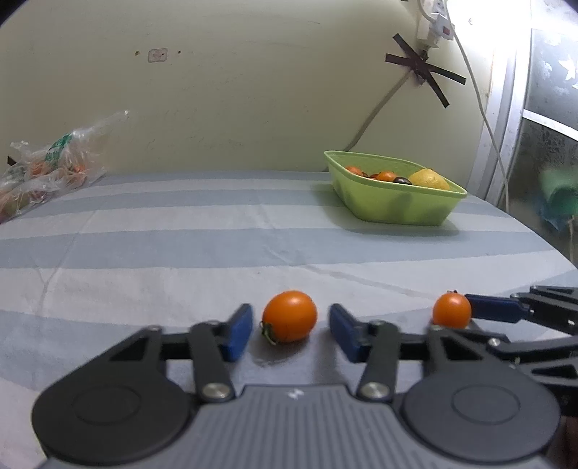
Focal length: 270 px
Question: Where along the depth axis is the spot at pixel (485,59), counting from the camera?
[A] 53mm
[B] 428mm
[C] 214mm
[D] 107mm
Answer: B

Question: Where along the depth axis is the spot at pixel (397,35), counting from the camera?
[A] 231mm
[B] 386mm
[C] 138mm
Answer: B

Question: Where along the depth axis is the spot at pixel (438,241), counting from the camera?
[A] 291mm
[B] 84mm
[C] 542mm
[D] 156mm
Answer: A

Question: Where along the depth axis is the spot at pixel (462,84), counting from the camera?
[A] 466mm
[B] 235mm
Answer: A

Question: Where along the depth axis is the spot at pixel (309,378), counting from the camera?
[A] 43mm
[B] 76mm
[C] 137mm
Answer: C

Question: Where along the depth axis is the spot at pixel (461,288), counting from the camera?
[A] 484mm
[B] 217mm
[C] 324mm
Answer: B

